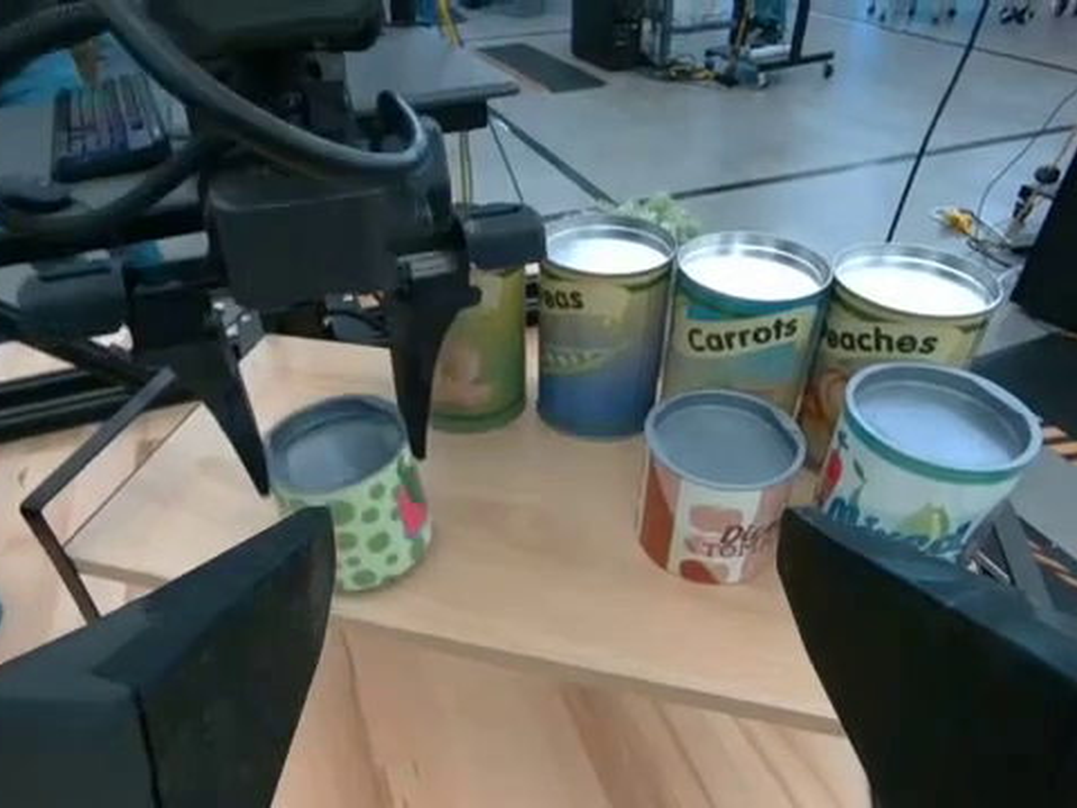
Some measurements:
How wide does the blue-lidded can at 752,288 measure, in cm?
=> Approx. 6 cm.
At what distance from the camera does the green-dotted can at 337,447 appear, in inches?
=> Approx. 12 in.
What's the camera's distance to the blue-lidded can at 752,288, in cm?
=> Approx. 32 cm.
